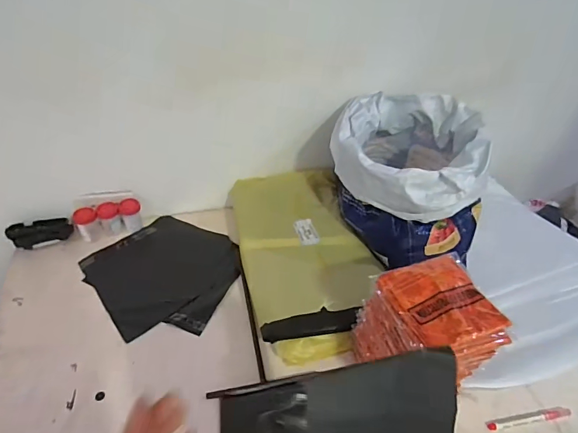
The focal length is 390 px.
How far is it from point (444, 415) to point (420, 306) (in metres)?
0.231

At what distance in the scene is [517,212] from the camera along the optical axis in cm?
101.0

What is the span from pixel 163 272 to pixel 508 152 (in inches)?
50.22

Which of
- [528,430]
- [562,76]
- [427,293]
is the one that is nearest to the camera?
[427,293]

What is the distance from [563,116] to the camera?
4.144 feet

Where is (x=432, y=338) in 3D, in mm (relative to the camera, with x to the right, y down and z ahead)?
(176, 150, 472)

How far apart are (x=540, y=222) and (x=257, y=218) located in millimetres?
707

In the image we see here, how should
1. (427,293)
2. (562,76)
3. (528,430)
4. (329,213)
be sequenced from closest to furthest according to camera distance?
(427,293) → (528,430) → (329,213) → (562,76)

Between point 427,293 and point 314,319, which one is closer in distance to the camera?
point 427,293

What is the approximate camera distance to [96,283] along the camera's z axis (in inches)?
30.06

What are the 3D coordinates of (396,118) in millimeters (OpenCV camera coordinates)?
(234, -214, 839)

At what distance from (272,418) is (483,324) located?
0.366 m

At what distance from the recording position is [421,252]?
0.725 metres

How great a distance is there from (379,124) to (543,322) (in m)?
0.527

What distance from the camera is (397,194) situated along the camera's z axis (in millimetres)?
643

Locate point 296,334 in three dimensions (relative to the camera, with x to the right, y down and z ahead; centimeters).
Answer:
(1.2, 20.1, 65.5)

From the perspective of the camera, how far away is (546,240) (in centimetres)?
93.8

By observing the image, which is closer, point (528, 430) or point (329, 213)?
point (528, 430)

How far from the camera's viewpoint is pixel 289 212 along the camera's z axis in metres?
0.869

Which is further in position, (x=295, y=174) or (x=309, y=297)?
(x=295, y=174)

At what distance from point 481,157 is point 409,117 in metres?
0.209

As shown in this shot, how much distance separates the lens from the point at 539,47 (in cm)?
134.6

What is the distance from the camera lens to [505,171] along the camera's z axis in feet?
4.619
